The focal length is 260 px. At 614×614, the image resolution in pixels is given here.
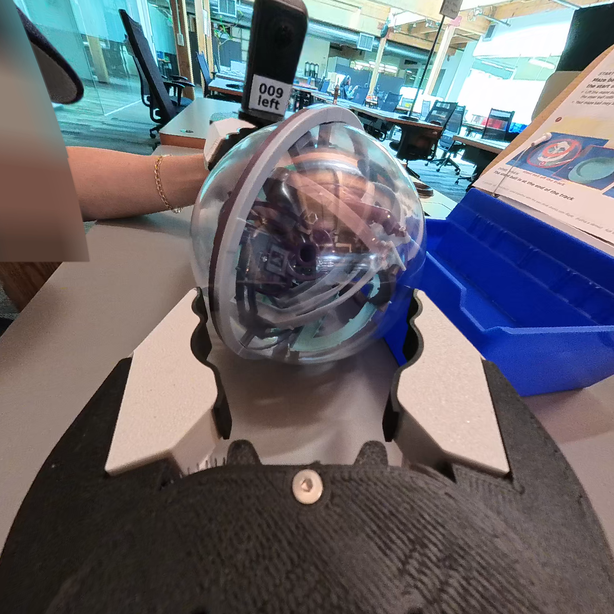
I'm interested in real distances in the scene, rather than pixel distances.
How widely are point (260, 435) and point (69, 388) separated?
0.13m

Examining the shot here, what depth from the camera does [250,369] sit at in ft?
0.68

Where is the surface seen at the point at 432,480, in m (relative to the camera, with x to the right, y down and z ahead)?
(0.025, 0.034, 0.051)

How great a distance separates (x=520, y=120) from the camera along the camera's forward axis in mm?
3740

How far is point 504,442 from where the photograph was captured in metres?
0.06

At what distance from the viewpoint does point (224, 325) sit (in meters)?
0.12

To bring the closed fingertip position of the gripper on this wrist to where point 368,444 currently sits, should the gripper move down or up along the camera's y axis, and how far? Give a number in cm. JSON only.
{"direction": "down", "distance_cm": 4.7}

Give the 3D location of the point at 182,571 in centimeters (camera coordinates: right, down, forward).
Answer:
(-1.9, 4.1, 4.0)

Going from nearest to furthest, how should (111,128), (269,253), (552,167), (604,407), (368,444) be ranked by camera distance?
1. (368,444)
2. (269,253)
3. (604,407)
4. (552,167)
5. (111,128)

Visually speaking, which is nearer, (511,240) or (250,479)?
(250,479)

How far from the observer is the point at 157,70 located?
1.17m

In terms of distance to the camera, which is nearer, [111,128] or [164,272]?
[164,272]

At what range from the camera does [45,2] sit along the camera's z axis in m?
3.32

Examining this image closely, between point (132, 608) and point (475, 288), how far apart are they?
417 millimetres

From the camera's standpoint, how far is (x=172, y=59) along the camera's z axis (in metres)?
4.26

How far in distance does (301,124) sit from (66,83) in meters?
0.13

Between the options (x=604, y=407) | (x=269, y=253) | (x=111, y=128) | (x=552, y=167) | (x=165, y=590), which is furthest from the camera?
(x=111, y=128)

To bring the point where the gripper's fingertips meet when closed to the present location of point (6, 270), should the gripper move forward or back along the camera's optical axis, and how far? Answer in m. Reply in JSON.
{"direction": "forward", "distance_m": 0.591}

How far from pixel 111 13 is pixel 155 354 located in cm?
691.7

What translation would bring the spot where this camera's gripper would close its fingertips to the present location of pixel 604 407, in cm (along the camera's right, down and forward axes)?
(27.0, 10.6, 8.1)

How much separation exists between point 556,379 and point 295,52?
1.165 feet

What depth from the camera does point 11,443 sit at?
0.15 metres

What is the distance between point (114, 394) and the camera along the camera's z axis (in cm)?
7.2

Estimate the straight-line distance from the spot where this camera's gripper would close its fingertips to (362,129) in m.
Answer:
0.09

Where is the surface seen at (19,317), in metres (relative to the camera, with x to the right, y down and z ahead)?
(-0.232, 0.009, 0.208)

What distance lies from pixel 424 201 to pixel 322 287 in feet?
2.15

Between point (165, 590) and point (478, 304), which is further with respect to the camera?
point (478, 304)
